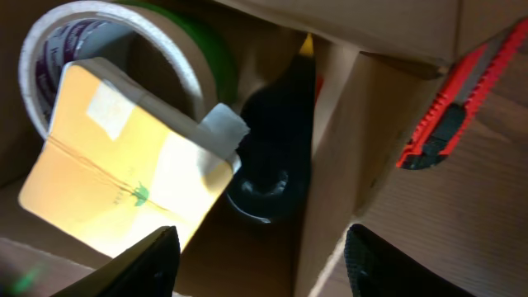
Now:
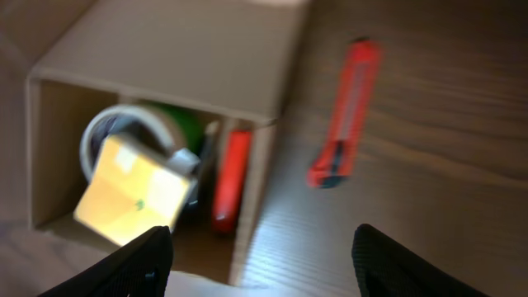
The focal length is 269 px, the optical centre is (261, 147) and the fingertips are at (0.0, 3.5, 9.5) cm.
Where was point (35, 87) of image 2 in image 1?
out of view
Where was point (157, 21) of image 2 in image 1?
out of view
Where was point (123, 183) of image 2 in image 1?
[106, 156]
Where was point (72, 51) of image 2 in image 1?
out of view
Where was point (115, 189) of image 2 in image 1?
[92, 164]
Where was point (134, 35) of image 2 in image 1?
out of view
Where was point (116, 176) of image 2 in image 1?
[93, 143]
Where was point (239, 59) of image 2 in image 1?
out of view
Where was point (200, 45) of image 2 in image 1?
out of view
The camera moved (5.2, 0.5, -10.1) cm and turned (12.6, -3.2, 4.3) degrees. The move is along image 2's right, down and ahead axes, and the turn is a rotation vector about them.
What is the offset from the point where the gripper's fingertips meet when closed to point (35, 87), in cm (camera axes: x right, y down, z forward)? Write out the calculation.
Match in image 1: out of view, so can't triangulate
Estimated depth ~ 20.7 cm
Right of the camera ~ -17.7 cm
Down from the camera ~ -4.7 cm
Offset = (right, down, depth) - fingertips = (-17.7, -4.7, 20.7) - (0.0, 3.5, 9.5) = (-17.7, -8.2, 11.2) cm
If I closed now, would that point be between the fingertips? no
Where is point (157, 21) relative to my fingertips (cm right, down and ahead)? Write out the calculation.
Match in image 1: out of view, so can't triangulate
Estimated depth ~ 23.3 cm
Right of the camera ~ -9.1 cm
Down from the camera ~ -11.1 cm
Offset = (right, down, depth) - fingertips = (-9.1, -11.1, 23.3) - (0.0, 3.5, 9.5) = (-9.1, -14.6, 13.8) cm
If I closed now, would that point be between the fingertips? no
